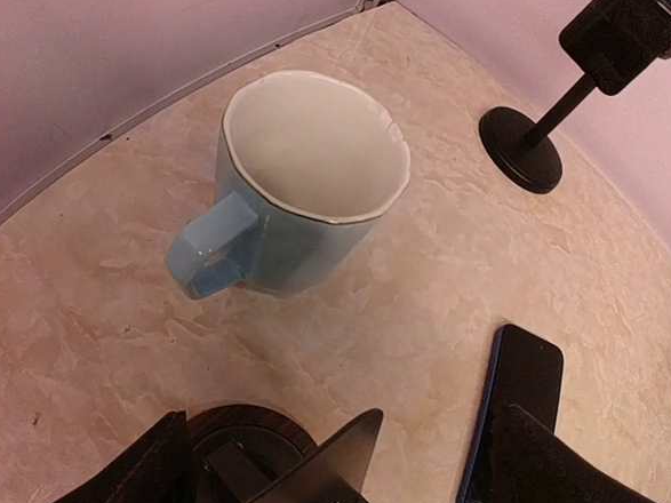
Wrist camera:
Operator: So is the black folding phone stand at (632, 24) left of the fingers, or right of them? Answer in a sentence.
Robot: To reach the black folding phone stand at (632, 24), the hand has to go right.
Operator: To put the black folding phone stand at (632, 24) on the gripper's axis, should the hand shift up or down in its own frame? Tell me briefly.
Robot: Move the gripper up.
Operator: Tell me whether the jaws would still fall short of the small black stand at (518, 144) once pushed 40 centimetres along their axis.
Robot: no
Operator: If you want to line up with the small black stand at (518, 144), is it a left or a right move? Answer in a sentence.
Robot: Horizontally, the small black stand at (518, 144) is offset from the gripper to the right.
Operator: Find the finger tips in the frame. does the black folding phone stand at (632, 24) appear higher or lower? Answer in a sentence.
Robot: The black folding phone stand at (632, 24) is higher in the frame.
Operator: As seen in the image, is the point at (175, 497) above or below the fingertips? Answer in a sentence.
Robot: The point at (175, 497) appears below the fingertips in the image.
